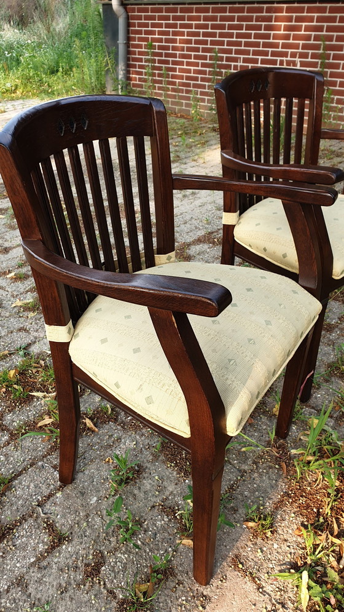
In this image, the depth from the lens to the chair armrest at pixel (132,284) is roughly 1435 mm.
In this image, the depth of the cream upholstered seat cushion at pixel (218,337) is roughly 1651 mm.
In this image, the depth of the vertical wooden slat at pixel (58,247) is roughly 1713 mm.
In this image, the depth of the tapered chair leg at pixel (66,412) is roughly 1849 mm.
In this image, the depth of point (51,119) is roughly 1685 mm.
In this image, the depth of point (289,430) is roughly 2138 mm.
